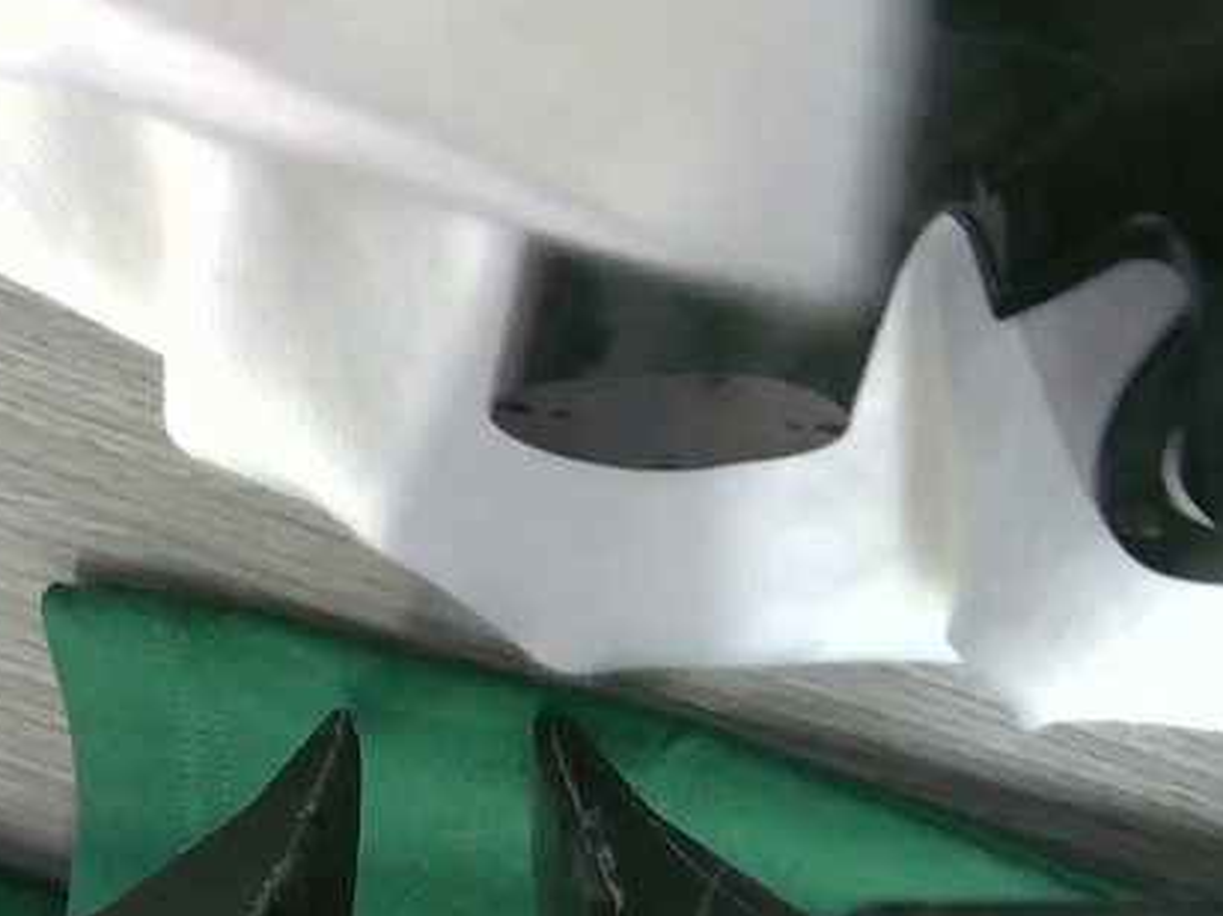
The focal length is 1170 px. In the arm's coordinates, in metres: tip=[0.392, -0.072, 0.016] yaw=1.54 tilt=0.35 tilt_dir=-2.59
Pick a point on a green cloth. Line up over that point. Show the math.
Green cloth: at (194, 697)
Spot straight below the gripper: (458, 724)
Gap right in the image ≈ -0.035 m
Gap up in the image ≈ 0.000 m
Image right, in the arm's axes = (cos(yaw), sin(yaw)) = (cos(1.54), sin(1.54)) = (0.031, 1.000)
Image up, in the arm's axes = (-sin(yaw), cos(yaw)) = (-1.000, 0.031)
Move = gap right · image right + gap up · image up = -0.035 · (0.031, 1.000) + 0.000 · (-1.000, 0.031) = (-0.001, -0.035) m
New position = tip + move = (0.392, -0.072) + (-0.001, -0.035) = (0.391, -0.107) m
Length of the move = √((-0.001)² + (-0.035)²) = 0.035 m
Already lined up (within 0.02 m)? 0.035 ≥ 0.02, so no
